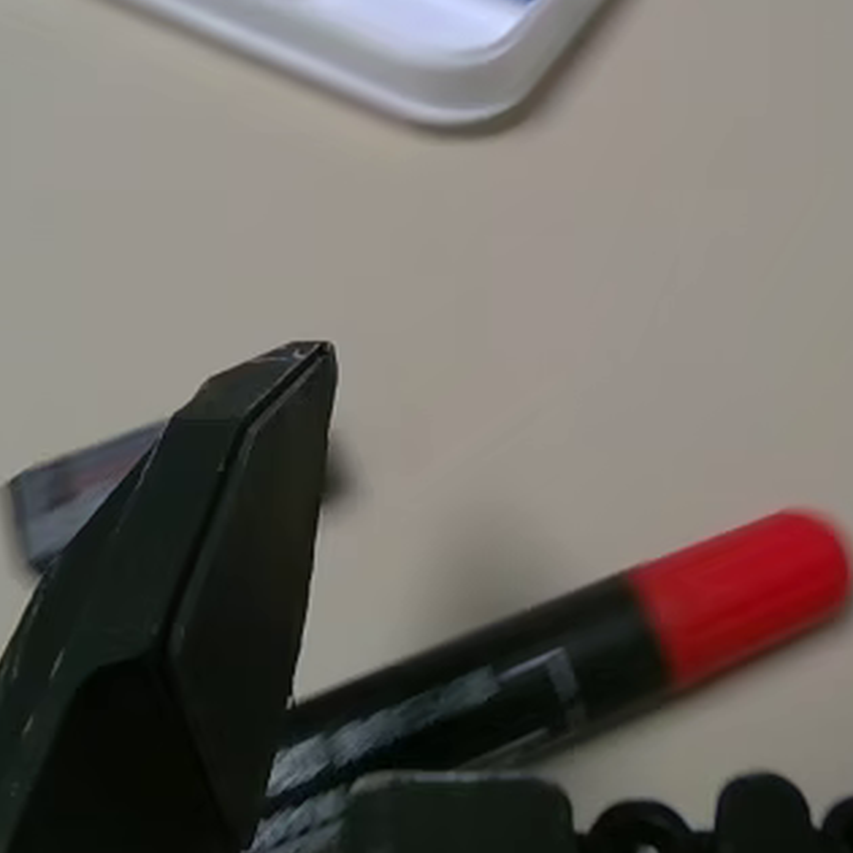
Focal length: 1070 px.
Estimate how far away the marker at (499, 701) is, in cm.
13.4
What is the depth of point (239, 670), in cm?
8.9
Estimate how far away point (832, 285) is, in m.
0.194
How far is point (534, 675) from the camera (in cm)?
13.8
